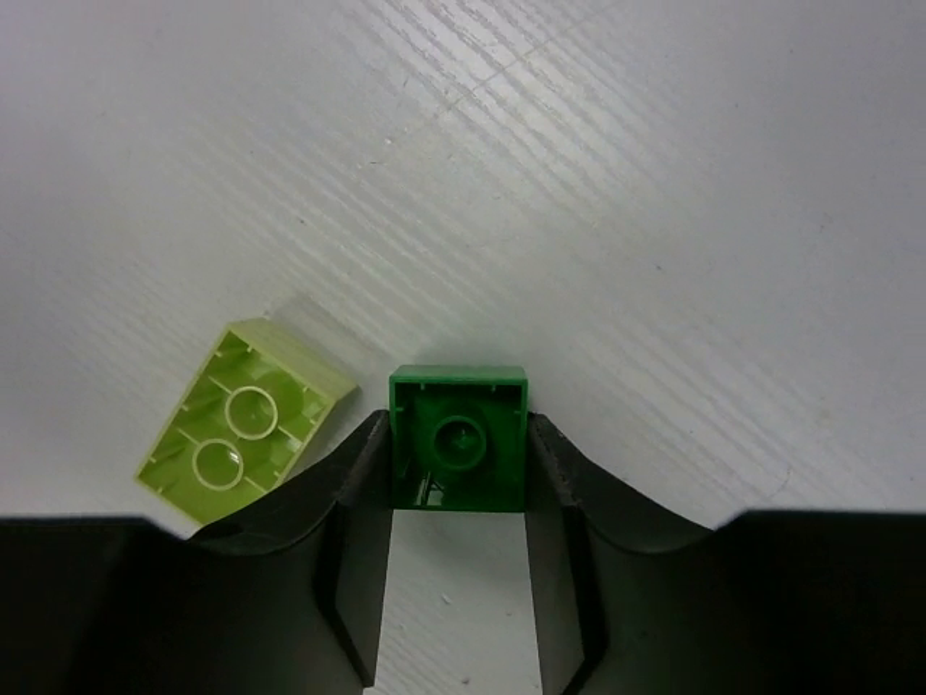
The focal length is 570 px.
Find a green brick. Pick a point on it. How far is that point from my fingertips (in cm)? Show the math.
Where the fingertips would meet: pixel (458, 425), depth ≈ 14.9 cm
Green brick: pixel (262, 394), depth ≈ 13.9 cm
Ahead = object depth − fingertip depth = 13.9 − 14.9 = -1.0 cm
Right of the fingertips ≈ -4.8 cm
Down from the fingertips ≈ -0.9 cm
Distance = √(ahead² + right² + down²) = √((-1.0)² + (-4.8)² + (-0.9)²) = 5.0 cm
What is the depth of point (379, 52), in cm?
14.2
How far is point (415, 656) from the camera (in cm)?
16.3
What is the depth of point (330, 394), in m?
0.135
